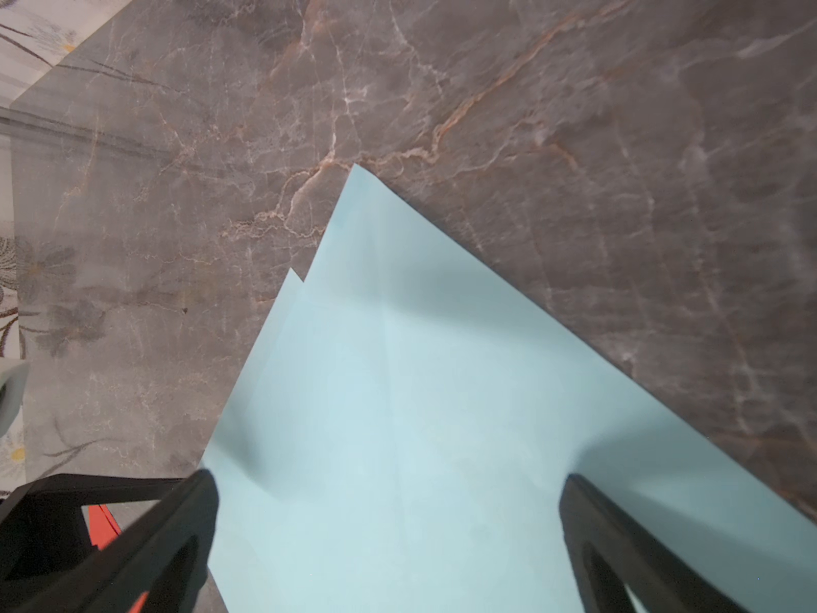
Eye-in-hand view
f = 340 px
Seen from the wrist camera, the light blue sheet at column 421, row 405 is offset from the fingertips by 12 mm right.
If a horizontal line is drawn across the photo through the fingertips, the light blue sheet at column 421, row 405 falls above it.
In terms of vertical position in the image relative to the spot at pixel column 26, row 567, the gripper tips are further up.
